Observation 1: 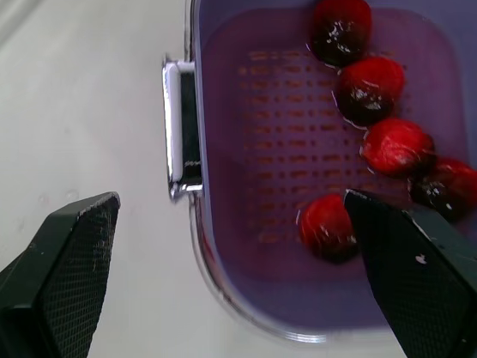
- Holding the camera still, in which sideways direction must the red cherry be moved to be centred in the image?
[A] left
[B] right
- [A]
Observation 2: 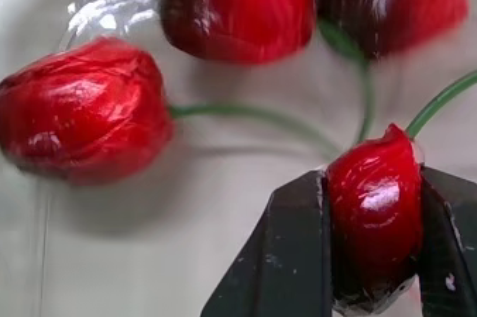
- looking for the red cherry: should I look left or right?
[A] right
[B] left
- [B]
